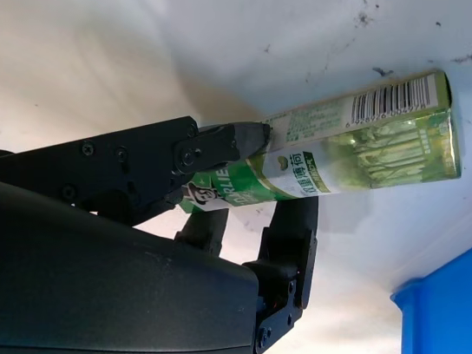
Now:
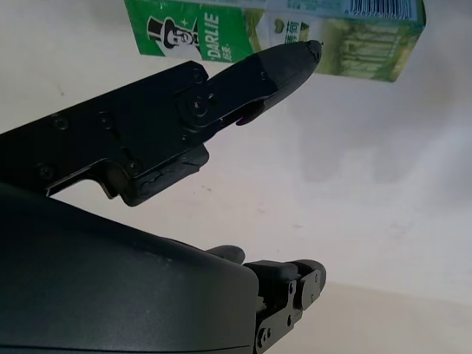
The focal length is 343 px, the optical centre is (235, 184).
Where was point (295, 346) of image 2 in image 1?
out of view
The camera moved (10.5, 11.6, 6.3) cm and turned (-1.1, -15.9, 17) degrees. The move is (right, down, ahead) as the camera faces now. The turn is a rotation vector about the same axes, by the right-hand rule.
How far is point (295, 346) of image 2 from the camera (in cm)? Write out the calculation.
Match in image 1: out of view, so can't triangulate
Estimated depth ≈ 58.7 cm
